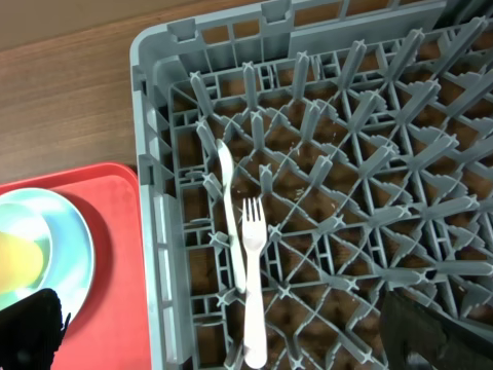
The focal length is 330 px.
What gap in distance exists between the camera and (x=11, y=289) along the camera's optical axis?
1.083 ft

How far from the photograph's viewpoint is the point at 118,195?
0.393 metres

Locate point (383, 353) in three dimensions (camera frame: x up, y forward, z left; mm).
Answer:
(-162, 331, -131)

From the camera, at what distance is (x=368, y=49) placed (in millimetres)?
403

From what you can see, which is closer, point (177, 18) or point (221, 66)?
point (221, 66)

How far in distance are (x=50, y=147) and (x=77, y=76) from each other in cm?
10.7

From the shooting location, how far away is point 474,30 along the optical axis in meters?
0.334

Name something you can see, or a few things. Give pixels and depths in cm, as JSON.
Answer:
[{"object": "fork", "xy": [251, 277], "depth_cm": 32.5}]

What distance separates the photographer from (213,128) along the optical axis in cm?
39.9

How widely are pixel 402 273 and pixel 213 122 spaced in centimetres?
25.6

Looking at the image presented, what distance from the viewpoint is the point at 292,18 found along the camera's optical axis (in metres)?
0.344

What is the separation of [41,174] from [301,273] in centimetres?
34.5

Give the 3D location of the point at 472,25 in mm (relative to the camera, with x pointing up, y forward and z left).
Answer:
(152, 333, -215)

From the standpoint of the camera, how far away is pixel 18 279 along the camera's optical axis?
0.329 meters

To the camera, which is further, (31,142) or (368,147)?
(31,142)

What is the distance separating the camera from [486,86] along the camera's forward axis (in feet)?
1.080

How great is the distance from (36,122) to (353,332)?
466 millimetres

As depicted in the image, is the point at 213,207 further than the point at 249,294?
Yes
